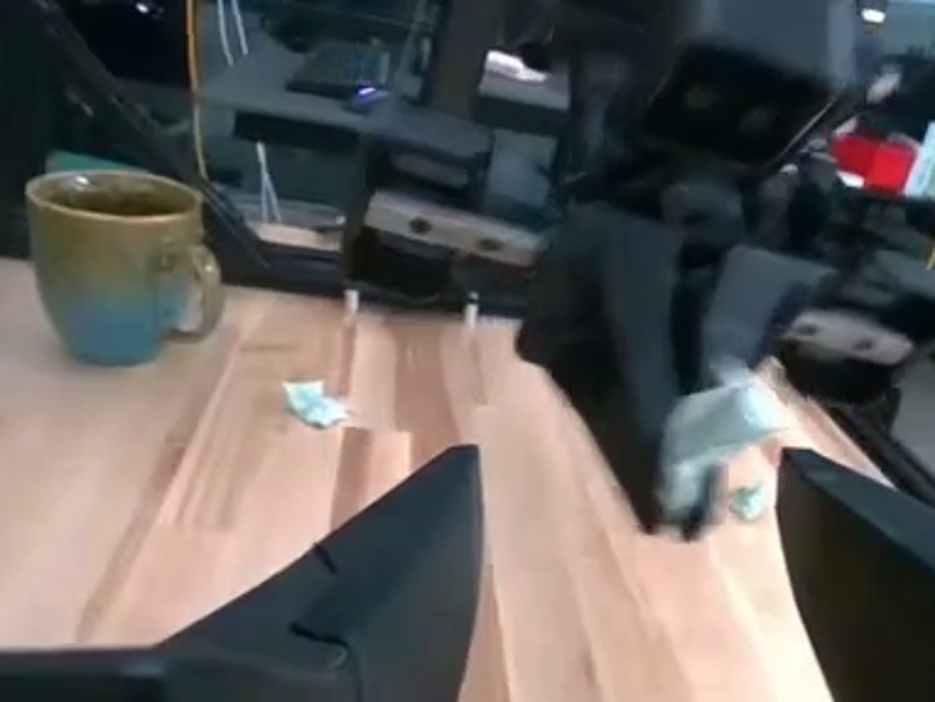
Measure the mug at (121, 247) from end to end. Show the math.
Actual size ≈ 13.3 cm
Endpoints: (106, 170), (144, 360)
Size in pixels = √((144 - 106)² + (360 - 170)²) = 194 px
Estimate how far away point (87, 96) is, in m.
0.618
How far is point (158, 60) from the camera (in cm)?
328.8
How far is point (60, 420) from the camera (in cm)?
46.5
